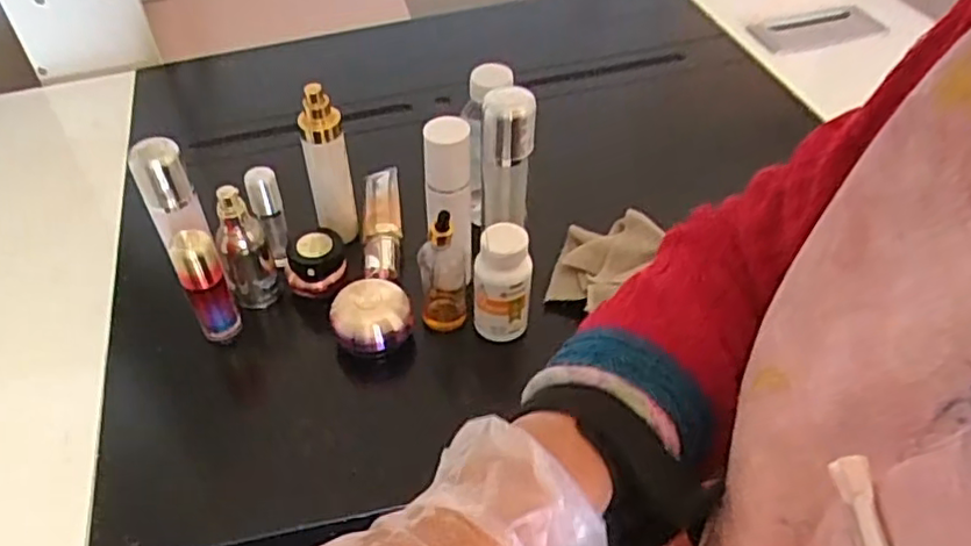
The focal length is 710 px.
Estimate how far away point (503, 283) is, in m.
0.616
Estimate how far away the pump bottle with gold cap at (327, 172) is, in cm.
72.8
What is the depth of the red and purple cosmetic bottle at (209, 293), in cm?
66.2
